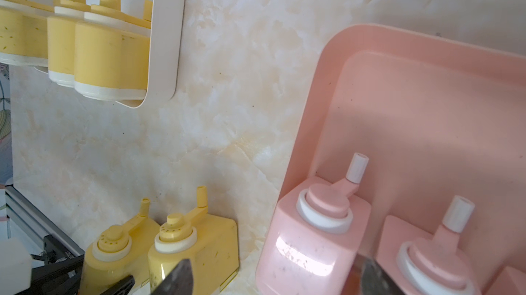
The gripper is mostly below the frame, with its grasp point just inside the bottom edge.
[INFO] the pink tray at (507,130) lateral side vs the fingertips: Right.
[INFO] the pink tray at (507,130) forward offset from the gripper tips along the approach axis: 7.9 cm.
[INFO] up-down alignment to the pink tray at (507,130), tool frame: Up by 2.2 cm.
